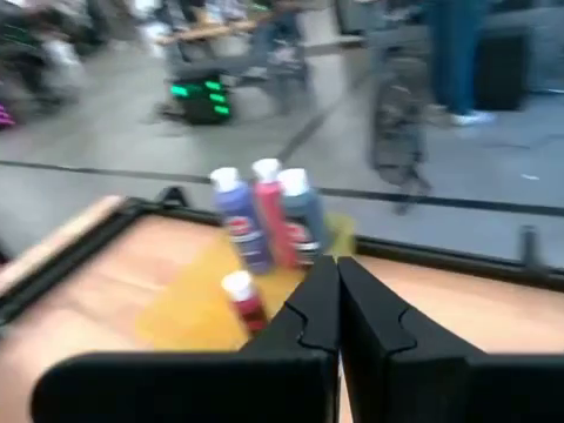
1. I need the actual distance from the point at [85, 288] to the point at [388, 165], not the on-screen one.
Best guess: 1.7 m.
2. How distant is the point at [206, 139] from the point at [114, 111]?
2.2 m
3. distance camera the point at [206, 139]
The point at [206, 139] sits about 3.5 m away.
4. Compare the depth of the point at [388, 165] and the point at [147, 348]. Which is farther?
I think the point at [388, 165].
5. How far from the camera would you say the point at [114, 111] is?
Approximately 4.9 m.
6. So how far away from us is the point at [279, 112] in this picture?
3.6 m or so.
